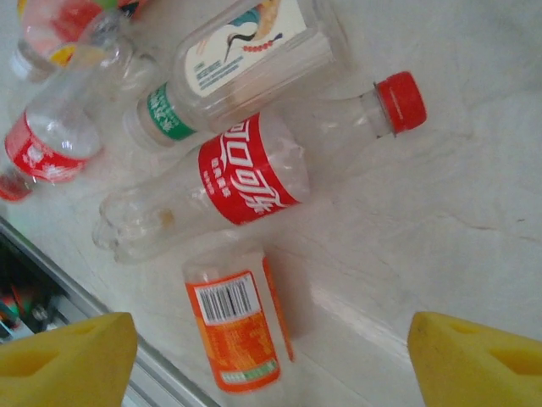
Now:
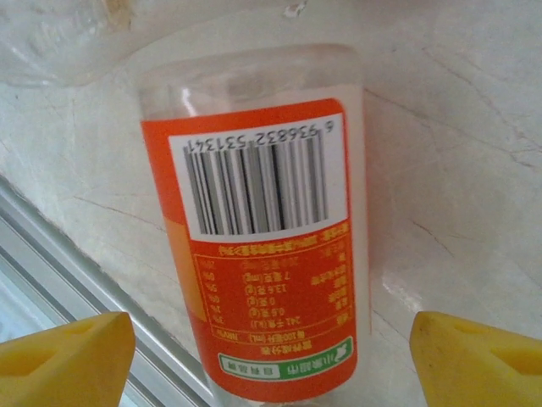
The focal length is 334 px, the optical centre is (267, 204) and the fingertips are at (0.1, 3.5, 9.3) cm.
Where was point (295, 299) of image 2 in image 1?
[245, 343]
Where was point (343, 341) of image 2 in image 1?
[270, 361]
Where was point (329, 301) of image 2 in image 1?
[259, 343]
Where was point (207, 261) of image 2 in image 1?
[212, 333]
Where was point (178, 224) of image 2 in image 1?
[200, 319]
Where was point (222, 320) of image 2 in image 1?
[220, 357]
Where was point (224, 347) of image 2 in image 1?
[222, 368]
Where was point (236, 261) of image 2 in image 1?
[222, 331]
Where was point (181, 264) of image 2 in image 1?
[203, 336]
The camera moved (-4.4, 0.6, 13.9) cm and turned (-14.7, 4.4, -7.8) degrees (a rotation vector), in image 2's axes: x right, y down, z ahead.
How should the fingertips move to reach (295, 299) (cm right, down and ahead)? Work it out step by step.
Same point in image 1: (245, 343)
Lens distortion: small
Without the rotation = (245, 343) rotated by (14.7, -4.4, 7.8) degrees = (209, 246)
Disparity in x = 209 - 295 = -86 px
Pixels from centre = 209 - 267 = -58 px
Depth = (focal length * move right - pixels from centre * move ahead) / disparity = (334 * (-4.4) - (-58) * 13.9) / (-86) = (-1469.6 - (-806.2)) / (-86) = -663.4 / (-86) = 7.7 cm
Right of the camera = (x - centre x) * depth / focal length = (295 - 267) * 7.7 / 334 = 0.6 cm
Down from the camera = (y - centre y) * depth / focal length = (299 - 204) * 7.7 / 334 = 2.2 cm
From the fingertips = (right, down, depth) - fingertips = (0.6, 2.2, 7.7) - (0.1, 3.5, 9.3) = (0.5, -1.3, -1.6) cm
Is that point where the fingertips would close? no
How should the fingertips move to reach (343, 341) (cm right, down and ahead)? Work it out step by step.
Same point in image 1: (270, 361)
Lens distortion: small
Without the rotation = (270, 361) rotated by (14.7, -4.4, 7.8) degrees = (231, 264)
Disparity in x = 231 - 343 = -112 px
Pixels from centre = 231 - 267 = -36 px
Depth = (focal length * move right - pixels from centre * move ahead) / disparity = (334 * (-4.4) - (-36) * 13.9) / (-112) = (-1469.6 - (-500.4)) / (-112) = -969.2 / (-112) = 8.7 cm
Right of the camera = (x - centre x) * depth / focal length = (343 - 267) * 8.7 / 334 = 2.0 cm
Down from the camera = (y - centre y) * depth / focal length = (341 - 204) * 8.7 / 334 = 3.6 cm
From the fingertips = (right, down, depth) - fingertips = (2.0, 3.6, 8.7) - (0.1, 3.5, 9.3) = (1.9, 0.1, -0.6) cm
Is that point where the fingertips would close? yes
